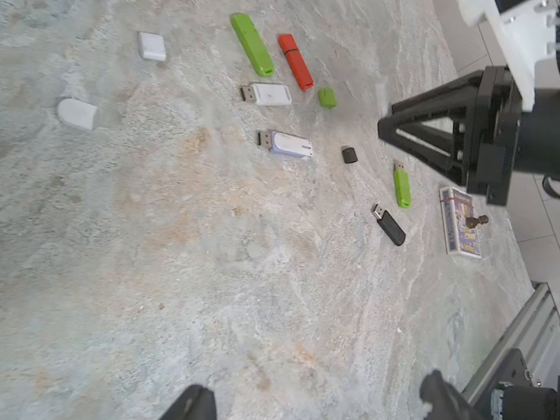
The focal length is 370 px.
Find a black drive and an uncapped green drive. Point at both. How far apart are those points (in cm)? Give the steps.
Black drive: at (390, 226), depth ≈ 40.6 cm
Uncapped green drive: at (402, 185), depth ≈ 44.3 cm
Gap across the image ≈ 4.7 cm
Depth gap = 44.3 - 40.6 = 3.7 cm
Straight-line distance = √(gap across the image² + depth gap²) = √(4.7² + 3.7²) = 6.0 cm
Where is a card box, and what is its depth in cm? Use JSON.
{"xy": [459, 221], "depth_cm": 49.6}
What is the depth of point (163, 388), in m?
0.224
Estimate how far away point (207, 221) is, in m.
0.272
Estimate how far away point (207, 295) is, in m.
0.257
